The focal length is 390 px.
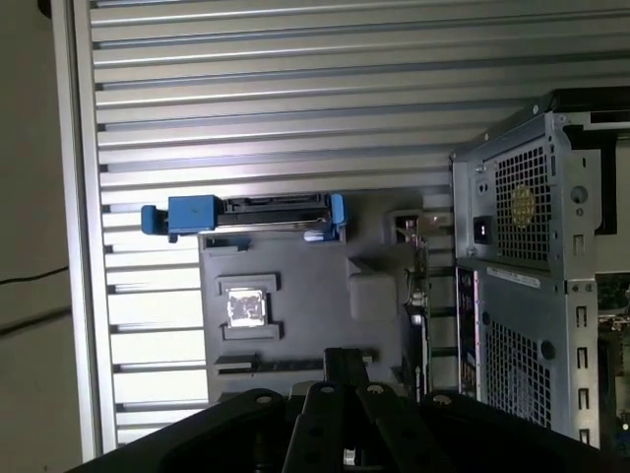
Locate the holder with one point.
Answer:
[294, 296]

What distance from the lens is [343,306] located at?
1.214 feet

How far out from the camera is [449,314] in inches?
14.83

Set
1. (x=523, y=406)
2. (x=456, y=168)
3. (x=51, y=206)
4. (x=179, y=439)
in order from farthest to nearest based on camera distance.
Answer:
(x=51, y=206) → (x=456, y=168) → (x=523, y=406) → (x=179, y=439)

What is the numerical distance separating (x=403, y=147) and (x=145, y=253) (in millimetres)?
271

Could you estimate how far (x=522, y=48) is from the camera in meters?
0.369

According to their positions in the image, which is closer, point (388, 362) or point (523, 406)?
point (523, 406)

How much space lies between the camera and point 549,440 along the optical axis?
0.292ft

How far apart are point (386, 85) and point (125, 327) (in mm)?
348

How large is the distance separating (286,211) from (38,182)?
128.2 cm

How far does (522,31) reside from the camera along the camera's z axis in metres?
0.368

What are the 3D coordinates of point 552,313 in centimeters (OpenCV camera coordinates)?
(13.3, 4.1, 21.6)

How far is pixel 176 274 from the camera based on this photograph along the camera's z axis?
0.379 m

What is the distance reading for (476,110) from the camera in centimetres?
37.1

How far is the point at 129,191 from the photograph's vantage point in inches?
14.91

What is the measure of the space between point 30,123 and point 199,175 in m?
1.151

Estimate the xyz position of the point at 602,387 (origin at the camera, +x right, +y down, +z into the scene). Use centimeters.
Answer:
(16.6, 8.5, 22.2)

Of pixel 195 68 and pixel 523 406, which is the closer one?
pixel 523 406
